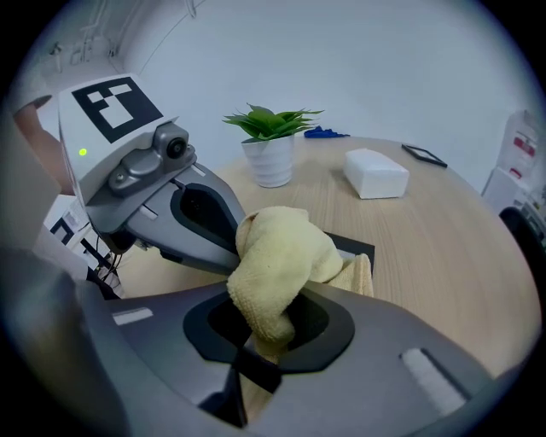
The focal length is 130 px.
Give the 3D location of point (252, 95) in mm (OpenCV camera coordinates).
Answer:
(-135, -794, 672)

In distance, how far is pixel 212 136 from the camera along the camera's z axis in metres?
0.94

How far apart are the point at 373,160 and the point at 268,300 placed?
253mm

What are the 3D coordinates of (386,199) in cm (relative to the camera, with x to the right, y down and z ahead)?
(20.4, -2.7, 18.7)

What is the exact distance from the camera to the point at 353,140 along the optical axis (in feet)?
1.90

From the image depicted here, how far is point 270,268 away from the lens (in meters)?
0.07

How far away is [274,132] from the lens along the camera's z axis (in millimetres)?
195

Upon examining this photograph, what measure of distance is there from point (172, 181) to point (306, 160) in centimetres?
37.0

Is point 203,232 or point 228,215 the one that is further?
point 228,215

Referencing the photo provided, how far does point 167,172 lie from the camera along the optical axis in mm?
85

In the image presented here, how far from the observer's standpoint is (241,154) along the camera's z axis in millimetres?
593

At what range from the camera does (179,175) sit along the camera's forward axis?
9.6cm

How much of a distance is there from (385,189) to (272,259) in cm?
22.8

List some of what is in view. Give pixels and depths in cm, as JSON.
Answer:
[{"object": "white ribbed pot", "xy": [271, 165], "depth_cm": 23.1}, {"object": "cloth", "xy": [277, 265], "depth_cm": 7.2}]

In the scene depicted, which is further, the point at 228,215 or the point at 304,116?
the point at 304,116

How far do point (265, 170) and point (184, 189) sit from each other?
0.554 feet

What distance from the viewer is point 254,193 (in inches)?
10.58

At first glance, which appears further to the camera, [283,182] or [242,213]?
[283,182]
